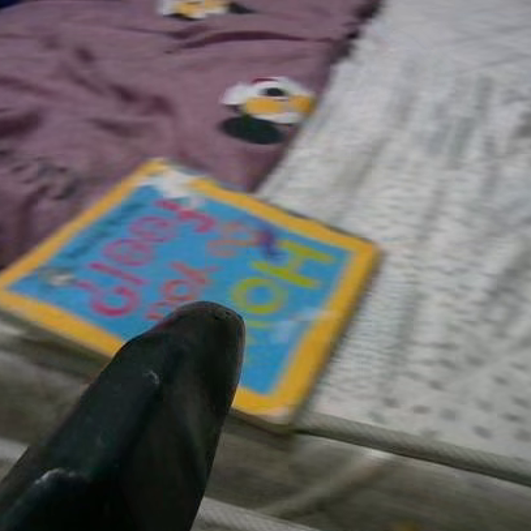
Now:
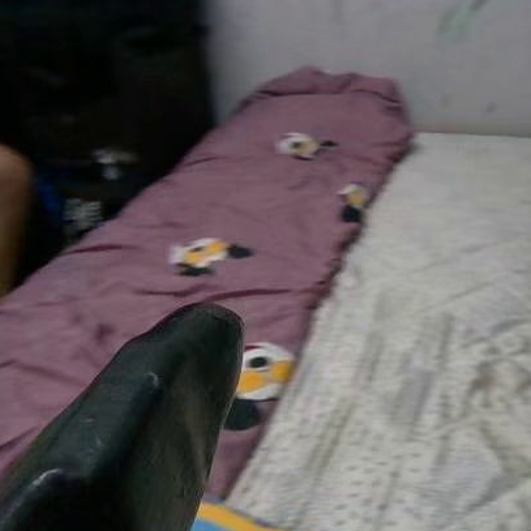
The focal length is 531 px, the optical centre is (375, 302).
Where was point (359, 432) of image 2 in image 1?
[395, 159]
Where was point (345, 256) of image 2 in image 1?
[363, 26]
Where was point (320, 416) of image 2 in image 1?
[348, 147]
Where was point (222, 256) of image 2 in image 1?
[222, 10]
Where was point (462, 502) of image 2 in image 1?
[519, 218]
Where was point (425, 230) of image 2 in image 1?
[452, 12]
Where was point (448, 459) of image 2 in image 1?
[498, 184]
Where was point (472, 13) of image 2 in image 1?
out of view
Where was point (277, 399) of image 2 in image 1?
[298, 127]
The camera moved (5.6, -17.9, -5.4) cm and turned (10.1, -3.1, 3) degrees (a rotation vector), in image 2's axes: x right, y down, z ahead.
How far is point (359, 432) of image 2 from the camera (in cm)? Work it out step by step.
Same point in image 1: (395, 159)
Lens distortion: small
Without the rotation = (395, 159) rotated by (-10.1, 3.1, -3) degrees = (418, 254)
Disparity in y = 254 - 432 = -178 px
Pixels from centre = 254 - 302 = -48 px
Depth = (focal length * move down - pixels from centre * move ahead) / disparity = (531 * (-17.9) - (-48) * (-5.4)) / (-178) = (-9504.9 - 259.2) / (-178) = -9764.1 / (-178) = 54.9 cm
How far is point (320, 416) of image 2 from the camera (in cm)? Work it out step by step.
Same point in image 1: (348, 147)
Lens distortion: small
Without the rotation = (348, 147) rotated by (-10.1, 3.1, -3) degrees = (372, 246)
Disparity in y = 246 - 416 = -170 px
Pixels from centre = 246 - 302 = -56 px
Depth = (focal length * move down - pixels from centre * move ahead) / disparity = (531 * (-17.9) - (-56) * (-5.4)) / (-170) = (-9504.9 - 302.4) / (-170) = -9807.3 / (-170) = 57.7 cm
